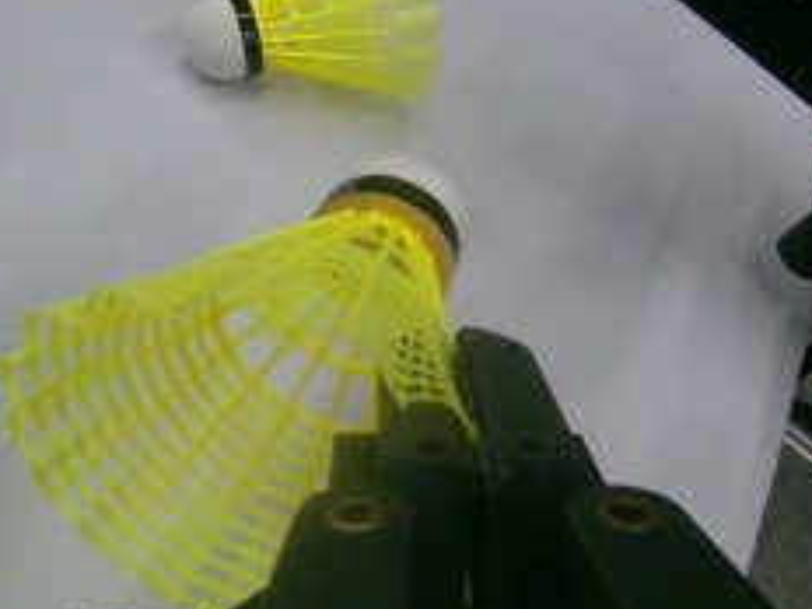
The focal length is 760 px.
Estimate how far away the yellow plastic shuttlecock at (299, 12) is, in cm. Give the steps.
True span ≈ 8.1 cm
Edge pixels: (190, 12), (435, 12)
Span in pixels = 435 - 190 = 245 px
Depth = focal length × true span / span in pixels = 760 × 8.1 / 245 = 25.1 cm
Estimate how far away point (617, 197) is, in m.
0.32
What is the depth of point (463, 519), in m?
0.08
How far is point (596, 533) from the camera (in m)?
0.07
